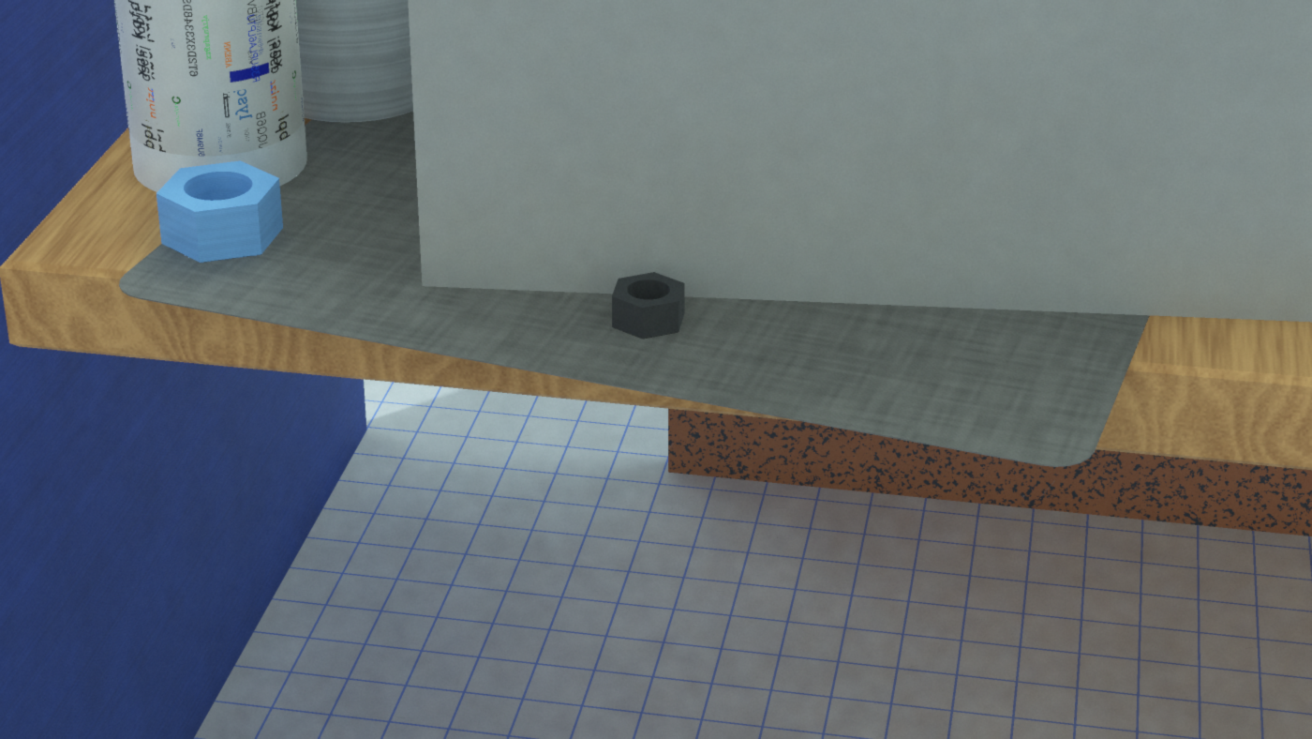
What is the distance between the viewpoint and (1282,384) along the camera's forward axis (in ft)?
2.230

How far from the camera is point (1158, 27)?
0.667 m

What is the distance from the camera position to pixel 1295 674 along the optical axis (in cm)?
190.5

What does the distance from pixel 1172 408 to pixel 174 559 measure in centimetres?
118.0

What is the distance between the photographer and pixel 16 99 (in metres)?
1.424

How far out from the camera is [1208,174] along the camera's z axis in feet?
2.253

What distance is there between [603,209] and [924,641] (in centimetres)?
128.1

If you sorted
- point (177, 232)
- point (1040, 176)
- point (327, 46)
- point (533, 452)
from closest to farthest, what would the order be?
1. point (1040, 176)
2. point (177, 232)
3. point (327, 46)
4. point (533, 452)

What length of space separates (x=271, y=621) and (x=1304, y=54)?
1.412m

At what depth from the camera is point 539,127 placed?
0.696 m

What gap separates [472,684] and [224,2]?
120.0 centimetres

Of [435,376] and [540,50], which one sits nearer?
[540,50]

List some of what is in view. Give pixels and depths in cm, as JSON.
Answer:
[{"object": "nut", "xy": [219, 211], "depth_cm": 73.1}]

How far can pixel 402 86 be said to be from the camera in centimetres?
82.7

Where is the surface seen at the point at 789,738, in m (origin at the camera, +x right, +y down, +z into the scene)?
(0.099, 0.274, 1.834)

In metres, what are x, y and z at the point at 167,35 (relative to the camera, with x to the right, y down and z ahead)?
(-0.148, -0.101, 0.749)

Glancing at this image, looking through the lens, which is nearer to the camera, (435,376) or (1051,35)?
(1051,35)

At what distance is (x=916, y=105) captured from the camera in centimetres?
68.4
